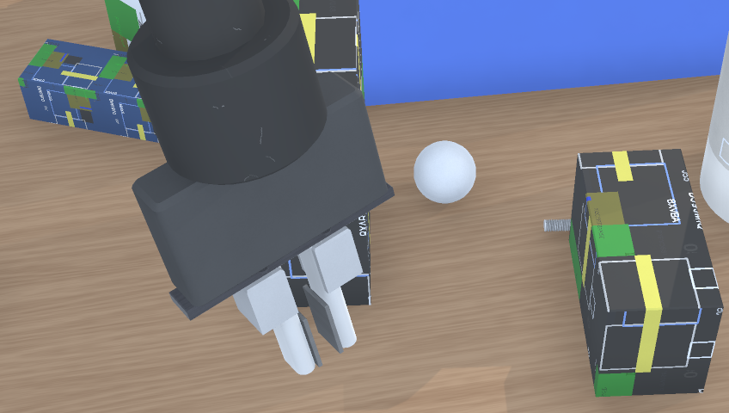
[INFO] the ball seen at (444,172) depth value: 80.5cm
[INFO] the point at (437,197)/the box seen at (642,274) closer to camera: the box seen at (642,274)
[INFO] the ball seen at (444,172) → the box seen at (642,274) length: 16.5cm
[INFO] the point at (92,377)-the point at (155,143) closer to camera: the point at (92,377)
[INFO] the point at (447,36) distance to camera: 86.4cm
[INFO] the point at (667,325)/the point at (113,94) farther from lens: the point at (113,94)
